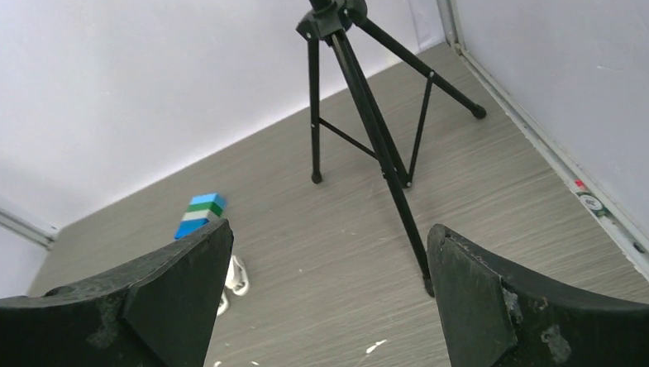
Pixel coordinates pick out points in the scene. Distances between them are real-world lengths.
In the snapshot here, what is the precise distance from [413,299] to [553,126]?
29.9 centimetres

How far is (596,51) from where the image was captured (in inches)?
13.40

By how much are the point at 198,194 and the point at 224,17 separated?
0.365 m

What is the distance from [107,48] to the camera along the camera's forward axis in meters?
0.714

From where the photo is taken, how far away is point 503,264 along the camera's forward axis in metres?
0.096

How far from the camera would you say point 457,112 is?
1.936 ft

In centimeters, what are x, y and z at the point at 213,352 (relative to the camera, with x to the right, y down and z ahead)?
(-15.8, 24.1, 50.7)

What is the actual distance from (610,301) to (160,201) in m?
0.885

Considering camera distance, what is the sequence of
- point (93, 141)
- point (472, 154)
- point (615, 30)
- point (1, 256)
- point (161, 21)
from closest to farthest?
1. point (615, 30)
2. point (472, 154)
3. point (161, 21)
4. point (93, 141)
5. point (1, 256)

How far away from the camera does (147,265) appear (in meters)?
0.096

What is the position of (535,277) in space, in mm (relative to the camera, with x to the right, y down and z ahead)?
(52, 23, 86)

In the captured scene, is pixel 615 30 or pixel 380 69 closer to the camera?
pixel 615 30

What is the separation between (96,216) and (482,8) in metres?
0.993

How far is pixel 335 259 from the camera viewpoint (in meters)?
0.515

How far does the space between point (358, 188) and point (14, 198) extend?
928mm

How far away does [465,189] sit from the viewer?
49.2 cm

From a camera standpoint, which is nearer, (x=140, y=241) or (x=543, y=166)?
(x=543, y=166)

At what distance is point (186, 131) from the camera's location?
855 millimetres

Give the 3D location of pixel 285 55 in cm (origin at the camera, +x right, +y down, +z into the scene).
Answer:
(-8.2, -26.9, 76.1)

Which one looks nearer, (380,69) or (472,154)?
(472,154)

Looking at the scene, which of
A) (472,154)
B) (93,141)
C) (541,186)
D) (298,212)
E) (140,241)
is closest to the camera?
(541,186)

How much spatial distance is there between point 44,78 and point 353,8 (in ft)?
2.387

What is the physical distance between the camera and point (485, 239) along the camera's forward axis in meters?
0.434
